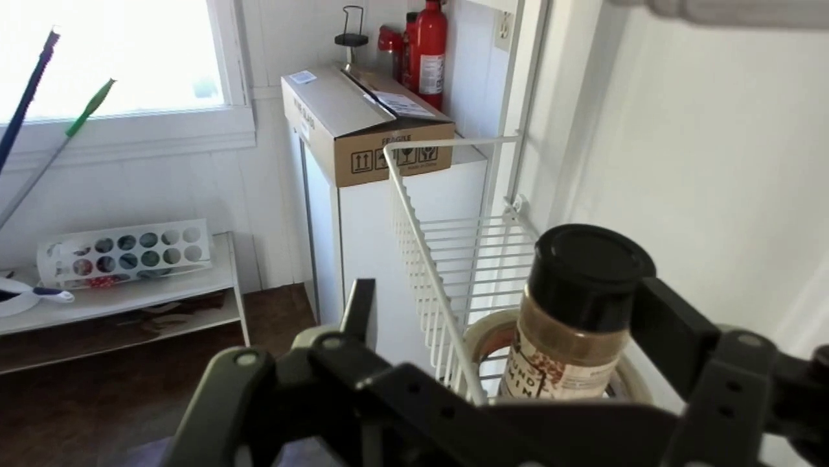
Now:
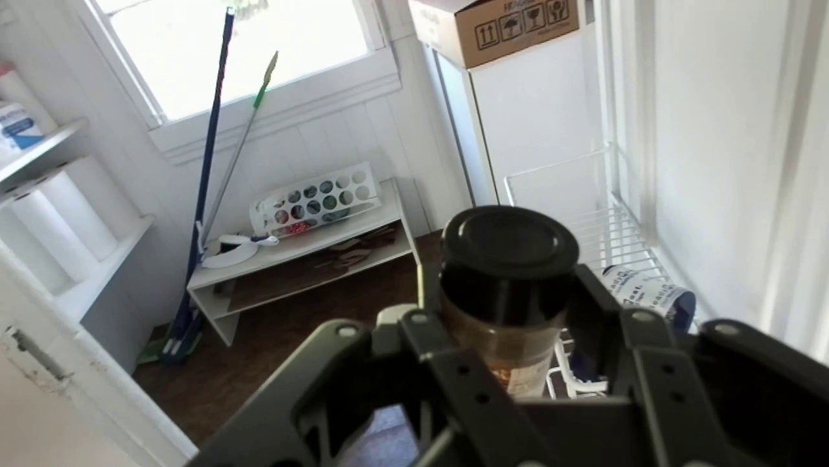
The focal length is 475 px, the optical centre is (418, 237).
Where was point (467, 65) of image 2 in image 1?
[338, 183]
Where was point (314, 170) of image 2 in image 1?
[135, 214]
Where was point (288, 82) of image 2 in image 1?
[119, 115]
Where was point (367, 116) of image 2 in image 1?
[211, 168]
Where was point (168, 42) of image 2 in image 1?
out of view
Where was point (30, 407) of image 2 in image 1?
out of view
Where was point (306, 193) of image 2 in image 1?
[120, 243]
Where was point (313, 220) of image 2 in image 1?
[125, 275]
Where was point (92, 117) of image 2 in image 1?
out of view
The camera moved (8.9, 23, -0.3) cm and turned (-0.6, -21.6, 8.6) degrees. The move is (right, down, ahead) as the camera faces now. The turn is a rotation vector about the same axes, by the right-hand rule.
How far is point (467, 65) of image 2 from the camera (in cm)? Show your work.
Same point in image 1: (338, 183)
Lens distortion: small
Without the rotation = (338, 183) rotated by (0.6, 21.6, -8.6) degrees = (511, 177)
Parallax in y = 177 − 65 = 112 px
Pixels from centre = 177 − 237 = -60 px
Depth = (focal length × move down − pixels from centre × move ahead) ÷ parallax = (475 × 23 − (-60) × (-0.3)) ÷ 112 = (10925 − 18) ÷ 112 = 10907 ÷ 112 = 97.4 cm
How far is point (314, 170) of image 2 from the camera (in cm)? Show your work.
Same point in image 1: (135, 214)
Lens distortion: small
Without the rotation = (135, 214) rotated by (0.6, 21.6, -8.6) degrees = (340, 237)
Parallax in y = 237 − 170 = 67 px
Pixels from centre = 237 − 237 = 0 px
Depth = (focal length × move down − pixels from centre × move ahead) ÷ parallax = (475 × 23 − 0 × (-0.3)) ÷ 67 = (10925 − 0) ÷ 67 = 10925 ÷ 67 = 163.1 cm
